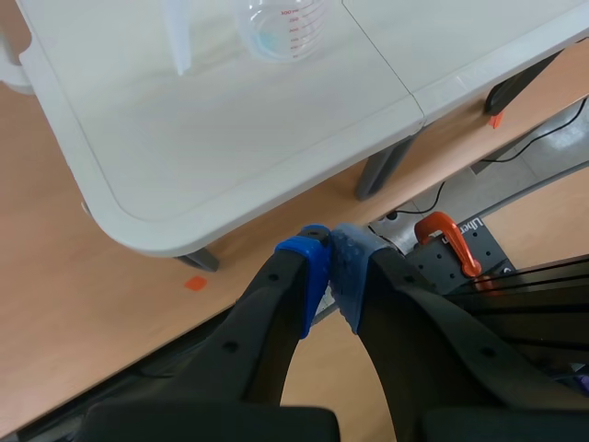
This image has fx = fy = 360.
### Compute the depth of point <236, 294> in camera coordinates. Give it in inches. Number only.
19

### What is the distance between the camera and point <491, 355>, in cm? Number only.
7

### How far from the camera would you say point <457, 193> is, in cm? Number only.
126

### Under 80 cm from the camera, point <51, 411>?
yes

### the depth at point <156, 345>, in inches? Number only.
19

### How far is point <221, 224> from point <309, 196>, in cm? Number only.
25

